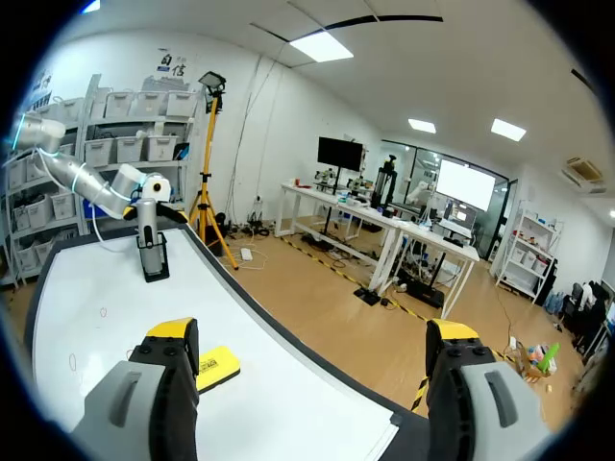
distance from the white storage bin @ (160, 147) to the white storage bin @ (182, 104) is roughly 43.0 centimetres
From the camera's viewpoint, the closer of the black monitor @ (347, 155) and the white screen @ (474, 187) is the white screen.
